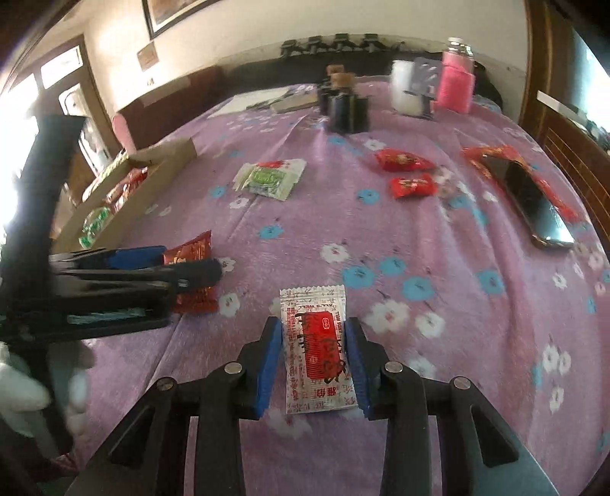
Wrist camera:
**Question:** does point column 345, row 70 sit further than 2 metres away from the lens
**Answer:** No

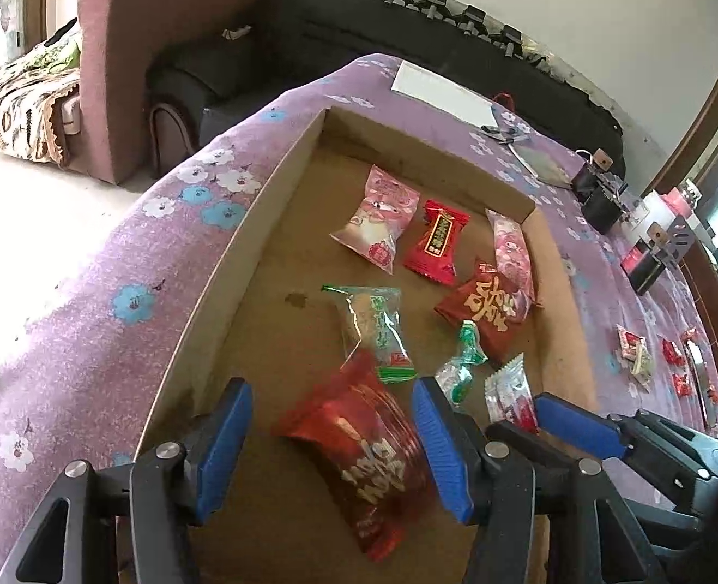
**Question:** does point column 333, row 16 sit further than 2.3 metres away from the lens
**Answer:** No

